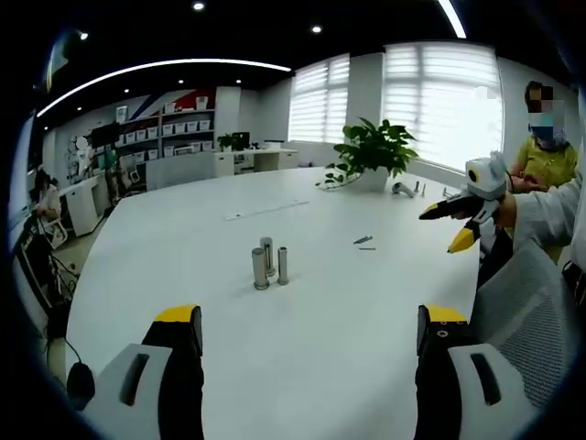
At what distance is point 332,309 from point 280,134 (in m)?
4.70

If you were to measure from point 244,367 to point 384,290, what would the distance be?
0.24m

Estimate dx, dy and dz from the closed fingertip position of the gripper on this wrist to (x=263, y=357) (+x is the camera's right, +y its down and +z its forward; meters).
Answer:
(-0.052, 0.091, 0.059)

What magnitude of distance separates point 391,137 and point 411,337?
0.85 meters

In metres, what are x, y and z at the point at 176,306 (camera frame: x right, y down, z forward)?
(-0.191, 0.122, 0.216)

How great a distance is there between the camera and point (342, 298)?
0.889 feet

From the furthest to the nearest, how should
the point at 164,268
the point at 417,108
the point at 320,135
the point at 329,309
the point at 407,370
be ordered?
the point at 320,135 → the point at 417,108 → the point at 164,268 → the point at 329,309 → the point at 407,370

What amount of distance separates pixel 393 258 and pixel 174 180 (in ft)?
3.53

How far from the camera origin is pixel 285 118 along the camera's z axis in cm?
406.2

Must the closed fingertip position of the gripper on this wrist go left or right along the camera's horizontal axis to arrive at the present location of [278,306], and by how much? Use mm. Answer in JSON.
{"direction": "left", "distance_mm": 42}

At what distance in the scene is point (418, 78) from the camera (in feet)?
5.45

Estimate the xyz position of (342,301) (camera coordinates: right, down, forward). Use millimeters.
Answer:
(53, 115, 266)

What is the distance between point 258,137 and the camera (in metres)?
5.12

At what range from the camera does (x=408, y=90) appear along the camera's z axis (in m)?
1.84

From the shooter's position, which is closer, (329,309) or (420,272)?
(329,309)

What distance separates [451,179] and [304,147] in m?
2.87

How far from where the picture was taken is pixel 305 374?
159mm

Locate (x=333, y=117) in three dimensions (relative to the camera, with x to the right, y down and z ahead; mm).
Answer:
(479, -1872, 3048)

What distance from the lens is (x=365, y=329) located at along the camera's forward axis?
0.711 feet

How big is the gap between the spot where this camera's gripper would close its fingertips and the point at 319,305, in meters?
0.15

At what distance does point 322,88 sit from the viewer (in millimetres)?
3043

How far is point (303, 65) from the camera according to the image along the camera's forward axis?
3208mm

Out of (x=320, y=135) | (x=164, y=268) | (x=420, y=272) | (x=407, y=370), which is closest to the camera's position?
(x=407, y=370)

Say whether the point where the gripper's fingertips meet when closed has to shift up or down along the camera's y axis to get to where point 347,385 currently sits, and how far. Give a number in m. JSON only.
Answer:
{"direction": "down", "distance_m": 0.111}

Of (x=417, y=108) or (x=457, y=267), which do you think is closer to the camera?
(x=457, y=267)

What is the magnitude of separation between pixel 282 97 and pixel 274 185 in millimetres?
4287

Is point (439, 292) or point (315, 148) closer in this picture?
point (439, 292)
